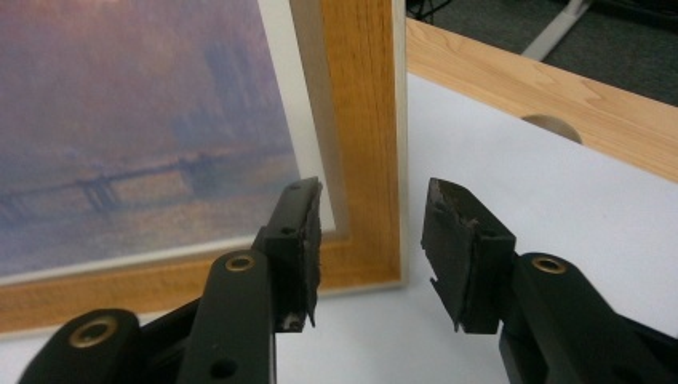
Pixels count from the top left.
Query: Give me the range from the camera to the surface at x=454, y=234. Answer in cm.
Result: Close to 8.3 cm.
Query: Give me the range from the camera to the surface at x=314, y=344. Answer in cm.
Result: Close to 17.5 cm.
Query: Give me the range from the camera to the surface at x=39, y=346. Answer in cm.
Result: Close to 18.6 cm.
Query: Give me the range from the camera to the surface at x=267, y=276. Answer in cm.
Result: Close to 6.6 cm.
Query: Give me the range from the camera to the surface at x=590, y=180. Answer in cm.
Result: Close to 21.6 cm.
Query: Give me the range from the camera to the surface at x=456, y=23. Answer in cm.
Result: Close to 139.2 cm.
